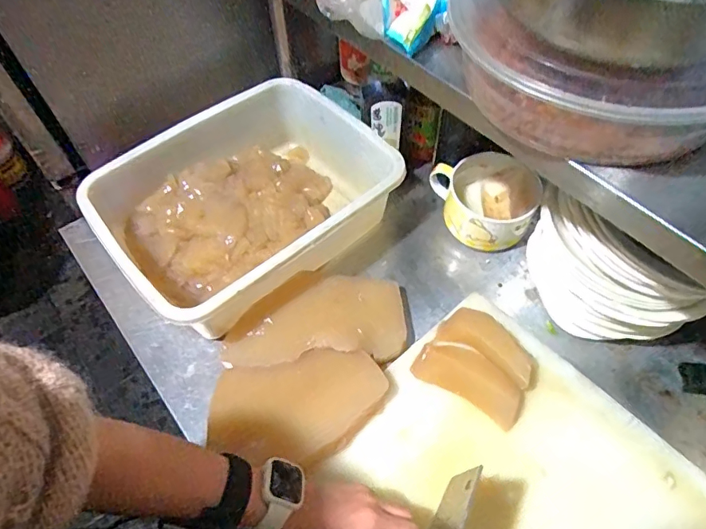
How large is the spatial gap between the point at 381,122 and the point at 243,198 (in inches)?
9.55

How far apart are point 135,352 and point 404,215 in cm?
48.1

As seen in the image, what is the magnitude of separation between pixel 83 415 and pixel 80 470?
0.032 metres

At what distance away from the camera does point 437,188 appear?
79.4 cm

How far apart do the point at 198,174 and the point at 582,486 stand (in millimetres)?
682

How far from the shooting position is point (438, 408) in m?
0.598

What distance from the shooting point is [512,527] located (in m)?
0.522

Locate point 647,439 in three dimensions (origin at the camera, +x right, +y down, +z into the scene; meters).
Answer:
(0.346, 0.206, 0.584)

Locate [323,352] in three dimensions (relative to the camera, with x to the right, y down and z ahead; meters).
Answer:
(-0.038, 0.111, 0.627)

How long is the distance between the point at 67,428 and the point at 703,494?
0.628 m

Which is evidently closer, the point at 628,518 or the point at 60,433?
the point at 60,433

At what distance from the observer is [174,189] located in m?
0.772

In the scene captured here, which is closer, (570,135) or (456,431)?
(570,135)

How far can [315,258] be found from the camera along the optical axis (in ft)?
2.208

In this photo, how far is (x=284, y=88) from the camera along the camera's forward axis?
2.700 feet

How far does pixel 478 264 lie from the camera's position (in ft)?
2.471

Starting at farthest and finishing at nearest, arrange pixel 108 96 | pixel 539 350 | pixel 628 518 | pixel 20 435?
pixel 108 96 → pixel 539 350 → pixel 628 518 → pixel 20 435

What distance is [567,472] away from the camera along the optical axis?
1.885 ft

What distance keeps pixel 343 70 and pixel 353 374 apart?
0.617 meters

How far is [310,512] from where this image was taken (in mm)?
458

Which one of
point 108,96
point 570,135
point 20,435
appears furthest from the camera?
point 108,96

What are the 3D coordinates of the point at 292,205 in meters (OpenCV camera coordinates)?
(-0.096, -0.093, 0.781)

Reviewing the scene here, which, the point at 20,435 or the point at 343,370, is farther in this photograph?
the point at 343,370
